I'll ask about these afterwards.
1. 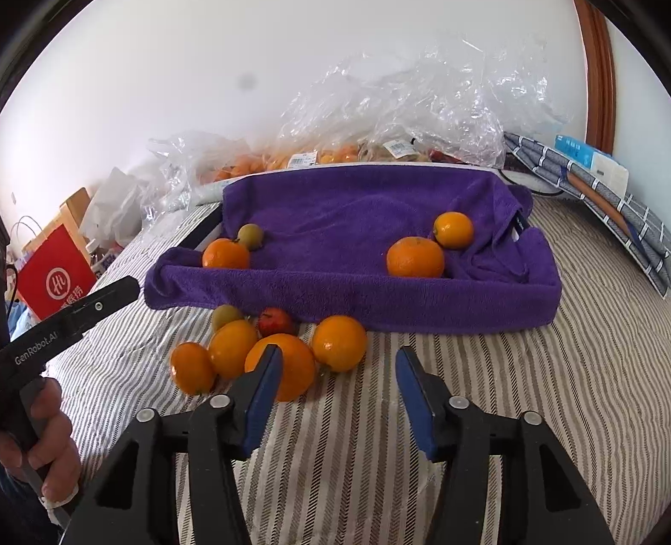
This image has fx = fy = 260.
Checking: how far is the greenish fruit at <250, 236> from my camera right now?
about 24.7 cm
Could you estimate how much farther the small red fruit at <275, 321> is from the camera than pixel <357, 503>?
about 7.8 cm
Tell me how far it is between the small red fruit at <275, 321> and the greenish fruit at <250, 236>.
about 11.5 cm
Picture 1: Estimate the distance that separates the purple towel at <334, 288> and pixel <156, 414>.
about 11.9 cm
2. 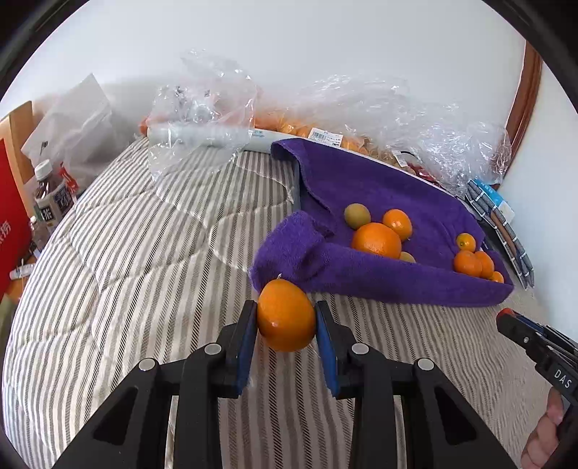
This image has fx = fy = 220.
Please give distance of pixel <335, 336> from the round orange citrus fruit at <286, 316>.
about 2.6 cm
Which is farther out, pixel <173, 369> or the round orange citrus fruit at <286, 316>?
the round orange citrus fruit at <286, 316>
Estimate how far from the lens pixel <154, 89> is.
about 31.4 cm
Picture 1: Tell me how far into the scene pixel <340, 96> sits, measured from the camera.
about 38.4 cm
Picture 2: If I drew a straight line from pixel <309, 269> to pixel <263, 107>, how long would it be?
about 36.6 cm
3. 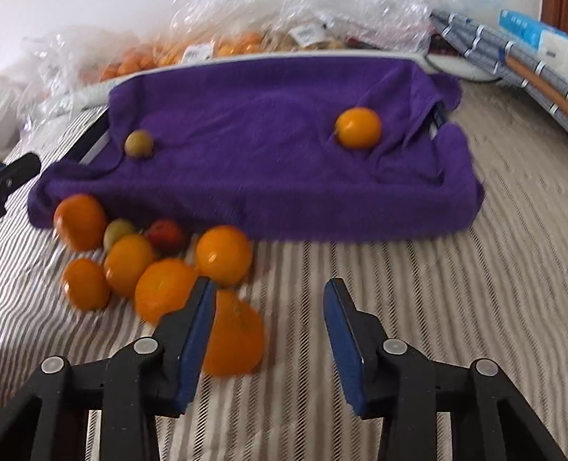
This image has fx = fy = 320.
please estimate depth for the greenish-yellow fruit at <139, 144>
about 25.5 cm
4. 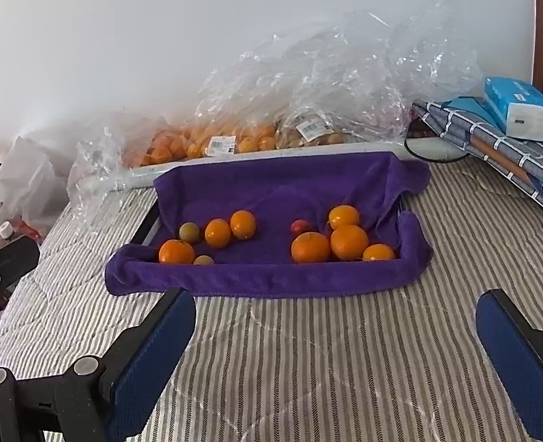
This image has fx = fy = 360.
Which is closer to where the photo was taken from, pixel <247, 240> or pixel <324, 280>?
pixel <324, 280>
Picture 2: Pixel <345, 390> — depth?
about 6.4 cm
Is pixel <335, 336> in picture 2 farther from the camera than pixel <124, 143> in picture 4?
no
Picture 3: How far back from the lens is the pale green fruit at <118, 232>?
about 19.2 cm
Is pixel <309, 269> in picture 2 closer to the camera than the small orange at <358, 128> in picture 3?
yes
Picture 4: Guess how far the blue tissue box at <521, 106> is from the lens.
about 40.0 cm
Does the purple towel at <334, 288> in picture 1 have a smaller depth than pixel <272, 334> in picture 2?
no
